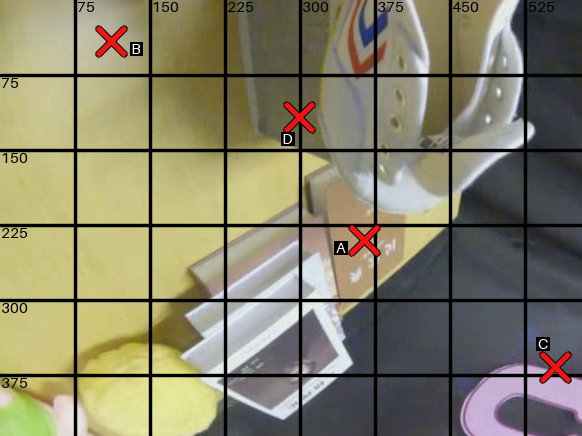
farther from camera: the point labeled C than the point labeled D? Yep.
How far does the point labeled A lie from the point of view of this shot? 578 millimeters.
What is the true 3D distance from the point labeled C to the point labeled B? 1022 millimeters.
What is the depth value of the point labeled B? 261 millimeters.
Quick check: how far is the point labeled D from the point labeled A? 316 millimeters.
